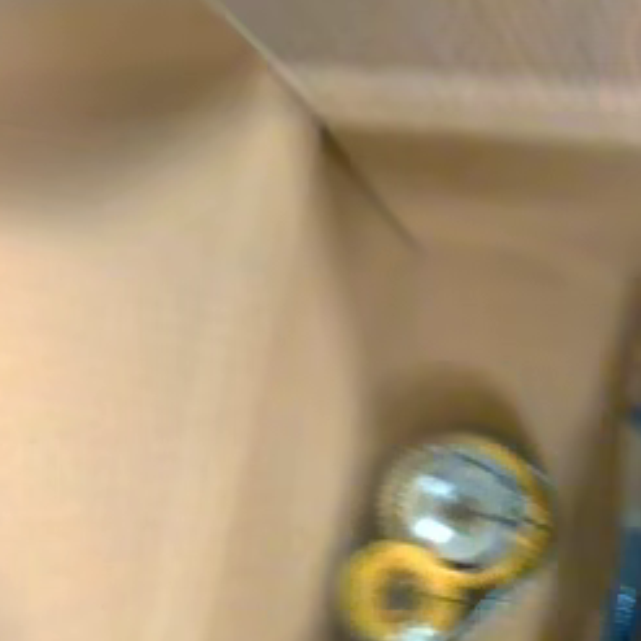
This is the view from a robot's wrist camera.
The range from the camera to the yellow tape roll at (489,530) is 22.7 cm.
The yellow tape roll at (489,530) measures 4.6 cm across.
